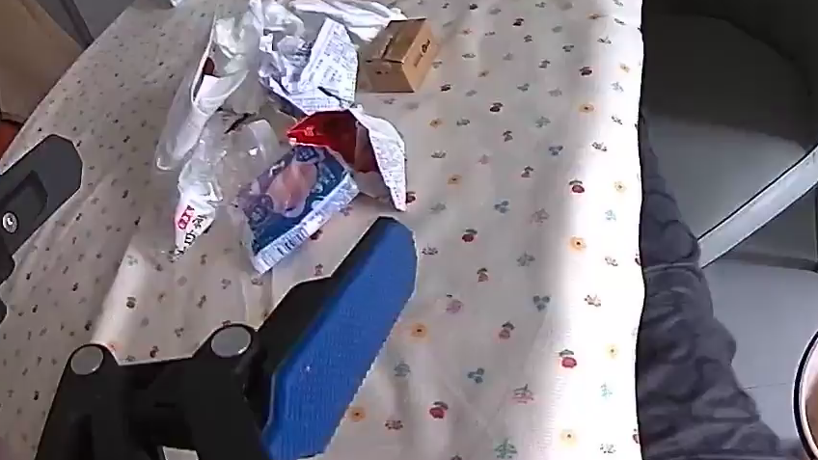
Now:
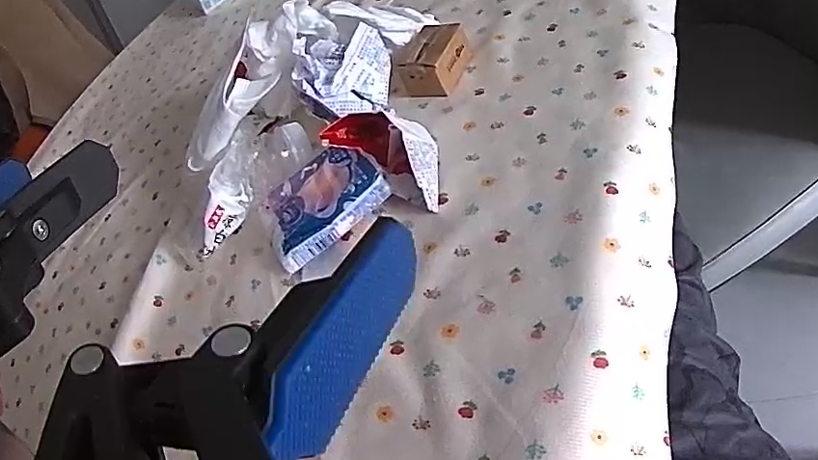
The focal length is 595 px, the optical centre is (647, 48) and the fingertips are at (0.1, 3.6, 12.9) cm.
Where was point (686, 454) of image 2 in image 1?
[692, 448]
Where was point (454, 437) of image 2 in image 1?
[426, 437]
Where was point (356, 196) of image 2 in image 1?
[324, 195]
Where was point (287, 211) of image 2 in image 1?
[256, 210]
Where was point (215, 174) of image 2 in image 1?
[184, 173]
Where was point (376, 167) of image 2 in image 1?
[344, 165]
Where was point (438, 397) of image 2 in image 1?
[409, 398]
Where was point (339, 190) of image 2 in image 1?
[306, 189]
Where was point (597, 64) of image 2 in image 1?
[562, 60]
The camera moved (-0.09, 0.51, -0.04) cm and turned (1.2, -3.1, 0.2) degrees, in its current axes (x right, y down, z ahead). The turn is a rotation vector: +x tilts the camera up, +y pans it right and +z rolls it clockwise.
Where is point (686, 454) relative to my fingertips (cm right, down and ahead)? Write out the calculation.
In image 1: (692, 448)
Lens distortion: too large to triangulate
Estimated depth: about 25.8 cm
Right of the camera: about 2.0 cm
Down from the camera: about 21.3 cm
Offset = (right, down, depth) - fingertips = (2.0, 21.3, 25.8) - (0.1, 3.6, 12.9) = (1.9, 17.7, 12.9) cm
Between the fingers? no
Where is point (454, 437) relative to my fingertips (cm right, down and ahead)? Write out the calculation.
In image 1: (426, 437)
Lens distortion: too large to triangulate
Estimated depth: about 17.7 cm
Right of the camera: about -7.1 cm
Down from the camera: about 14.4 cm
Offset = (right, down, depth) - fingertips = (-7.1, 14.4, 17.7) - (0.1, 3.6, 12.9) = (-7.2, 10.8, 4.8) cm
Between the fingers? no
